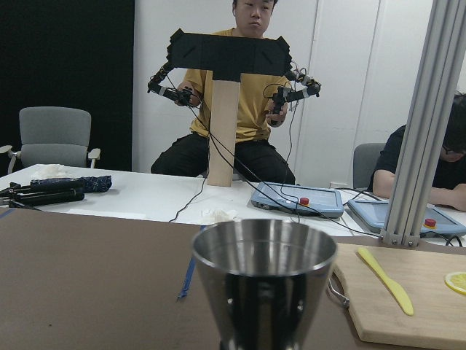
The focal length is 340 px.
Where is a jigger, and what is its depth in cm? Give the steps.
Pixel: (258, 304)
Edges: (203, 284), (326, 284)
Apparent size = 326 - 203 = 123 px
Real size ≈ 8.5 cm
Depth = focal length × real size / apparent size = 340 × 8.5 / 123 = 23.5 cm
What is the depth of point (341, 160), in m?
2.586
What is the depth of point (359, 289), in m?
0.487
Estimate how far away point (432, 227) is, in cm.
96.8
